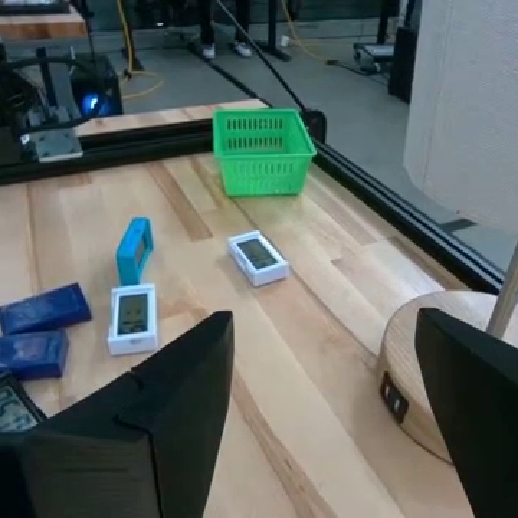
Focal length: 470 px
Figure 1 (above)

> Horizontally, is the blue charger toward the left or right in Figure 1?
left
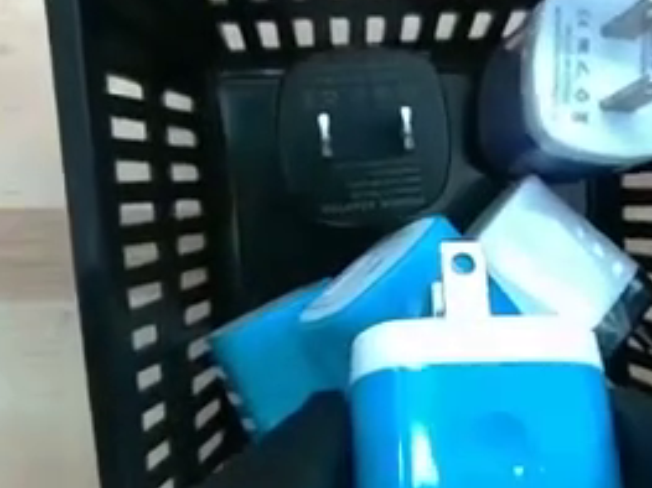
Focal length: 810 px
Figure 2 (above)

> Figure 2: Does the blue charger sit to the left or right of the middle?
right
